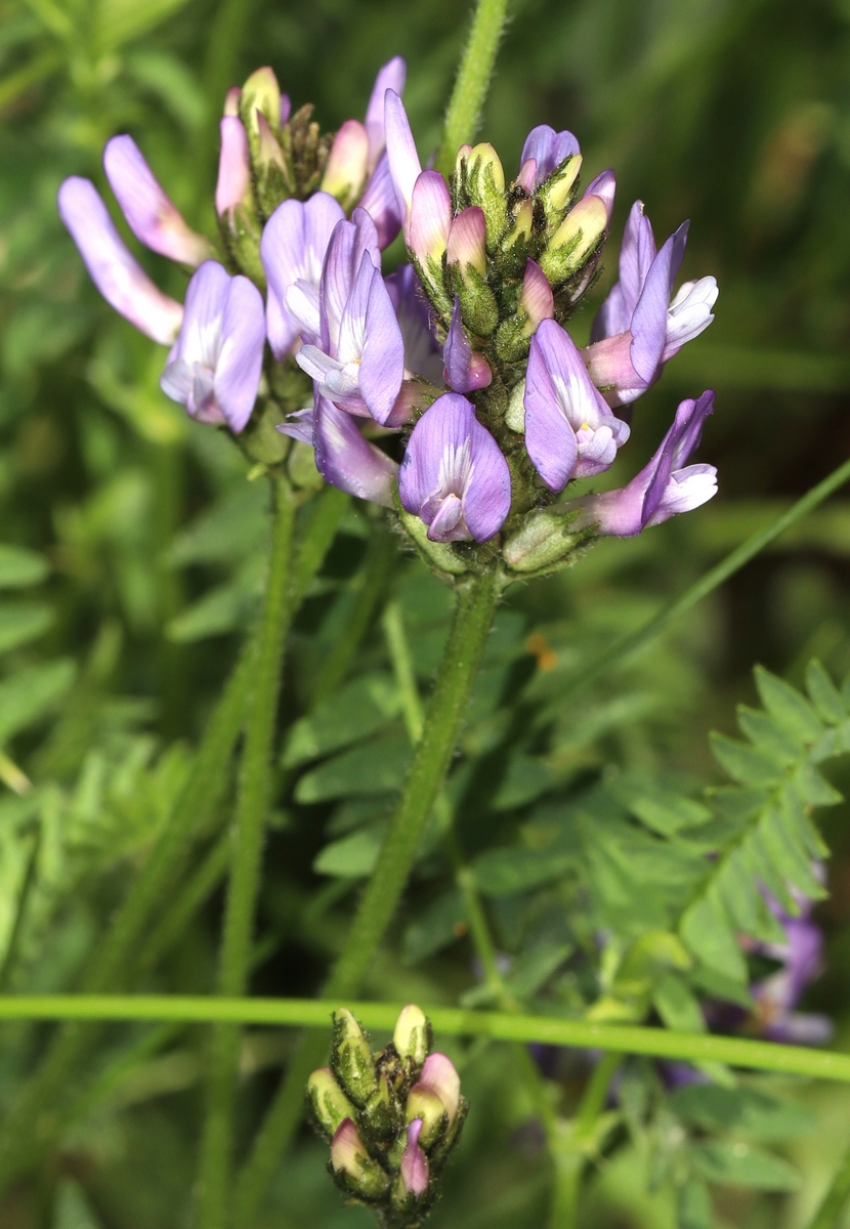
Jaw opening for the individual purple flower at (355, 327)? 6 mm
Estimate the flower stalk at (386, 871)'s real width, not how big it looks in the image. 2 mm
